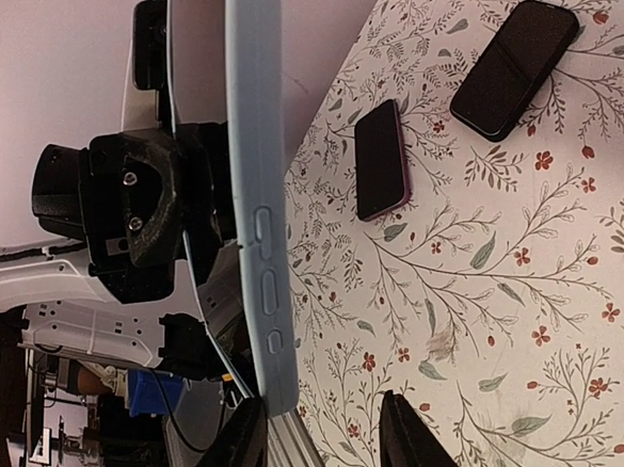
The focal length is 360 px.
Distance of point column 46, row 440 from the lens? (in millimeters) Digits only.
2290
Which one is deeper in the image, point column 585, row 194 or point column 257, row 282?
point column 585, row 194
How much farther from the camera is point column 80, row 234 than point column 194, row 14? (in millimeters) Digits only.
138
